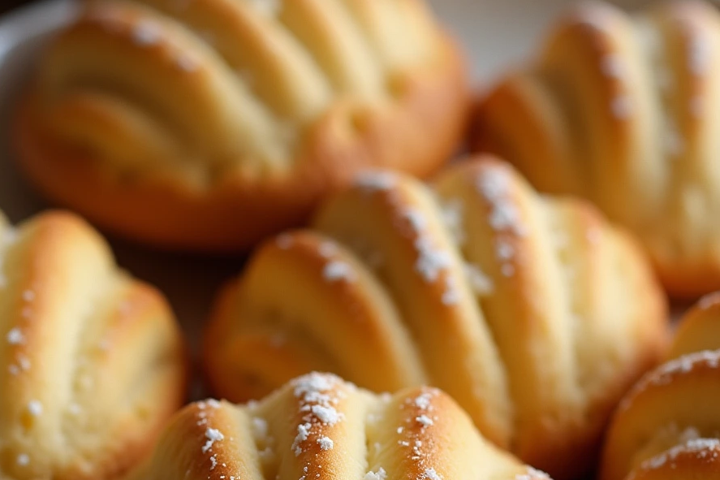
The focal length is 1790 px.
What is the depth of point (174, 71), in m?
0.295
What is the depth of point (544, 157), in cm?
30.1
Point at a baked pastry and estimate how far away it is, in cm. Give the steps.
Pixel: (453, 306)
Edges: (230, 287), (666, 326)
Size in the image = sqrt((666 - 230)^2 + (326 - 287)^2) = 438 px
Real size: about 6.5 cm
Depth = focal length * real size / size in the image = 1790 * 6.5 / 438 = 26.6 cm
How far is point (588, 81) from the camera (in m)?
0.300
